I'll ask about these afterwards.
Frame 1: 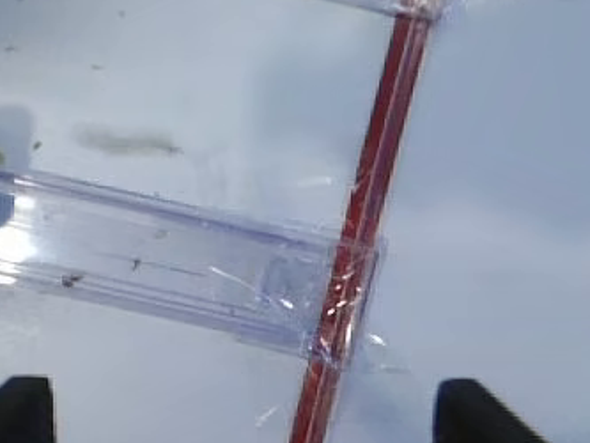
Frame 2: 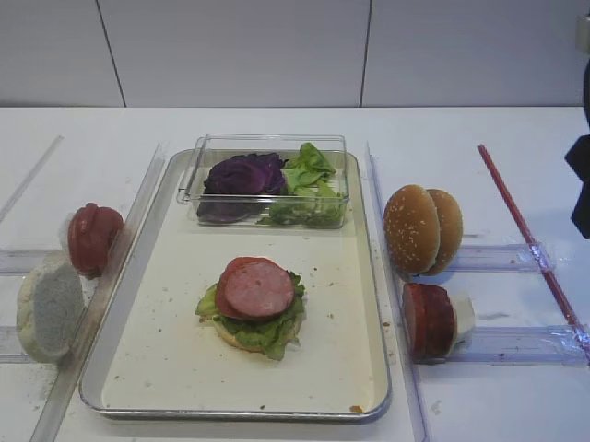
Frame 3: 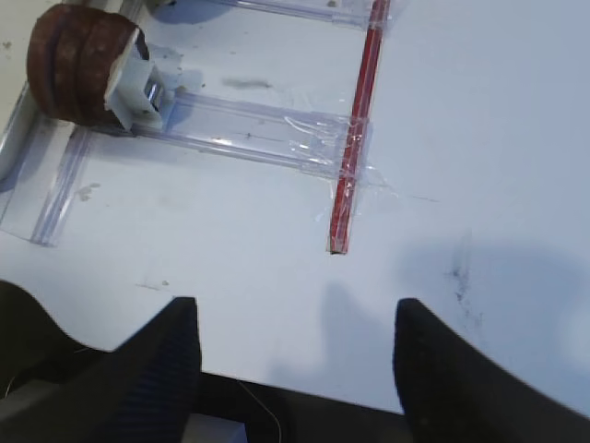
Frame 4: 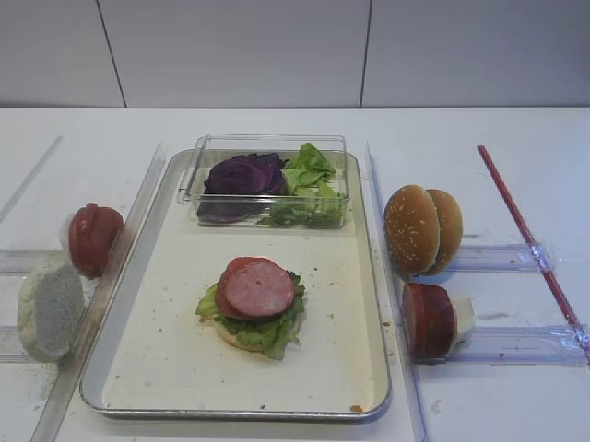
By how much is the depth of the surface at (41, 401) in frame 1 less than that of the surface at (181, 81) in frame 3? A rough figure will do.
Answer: 18 centimeters
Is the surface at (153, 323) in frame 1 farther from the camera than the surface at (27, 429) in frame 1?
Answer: Yep
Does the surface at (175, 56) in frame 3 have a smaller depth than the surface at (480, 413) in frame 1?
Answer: Nope
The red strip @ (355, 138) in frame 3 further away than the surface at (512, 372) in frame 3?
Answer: Yep
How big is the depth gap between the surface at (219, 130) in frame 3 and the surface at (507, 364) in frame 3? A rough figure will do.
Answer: 4 centimeters
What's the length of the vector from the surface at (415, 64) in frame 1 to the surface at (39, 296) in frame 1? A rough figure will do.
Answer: 14 centimeters
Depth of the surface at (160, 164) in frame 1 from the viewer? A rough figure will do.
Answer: 26 centimeters
